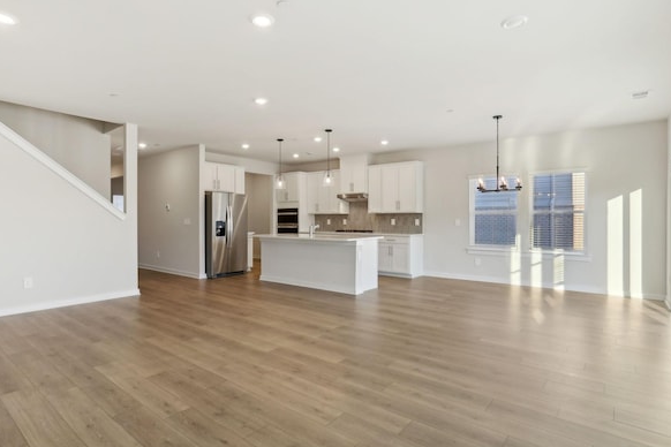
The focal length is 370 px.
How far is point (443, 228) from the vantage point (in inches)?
309

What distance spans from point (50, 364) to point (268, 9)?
3.37 metres

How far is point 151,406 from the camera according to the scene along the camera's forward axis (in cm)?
238

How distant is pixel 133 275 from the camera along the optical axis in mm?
5900

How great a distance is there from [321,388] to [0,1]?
356 centimetres

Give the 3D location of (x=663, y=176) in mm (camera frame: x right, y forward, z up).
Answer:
(4974, 5729, 709)

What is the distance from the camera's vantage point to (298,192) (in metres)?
9.60

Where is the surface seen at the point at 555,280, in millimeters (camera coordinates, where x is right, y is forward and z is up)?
(3869, 6610, -1006)

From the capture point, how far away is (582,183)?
6.41 meters

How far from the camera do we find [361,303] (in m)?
5.32

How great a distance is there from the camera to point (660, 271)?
5.76 meters

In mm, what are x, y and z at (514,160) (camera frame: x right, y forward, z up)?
(3364, 7019, 1181)

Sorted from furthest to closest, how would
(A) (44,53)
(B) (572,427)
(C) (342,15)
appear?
1. (A) (44,53)
2. (C) (342,15)
3. (B) (572,427)

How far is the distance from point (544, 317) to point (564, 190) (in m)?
2.97

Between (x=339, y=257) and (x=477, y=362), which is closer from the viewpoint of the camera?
(x=477, y=362)

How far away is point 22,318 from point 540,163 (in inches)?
323

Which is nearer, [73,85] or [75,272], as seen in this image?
[73,85]

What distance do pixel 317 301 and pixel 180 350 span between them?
7.76 ft

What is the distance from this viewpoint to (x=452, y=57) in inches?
137

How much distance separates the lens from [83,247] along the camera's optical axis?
5.35 m

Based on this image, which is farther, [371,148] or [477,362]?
[371,148]

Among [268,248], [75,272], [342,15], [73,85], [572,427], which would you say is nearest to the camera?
[572,427]

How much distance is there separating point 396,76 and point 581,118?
11.3 feet
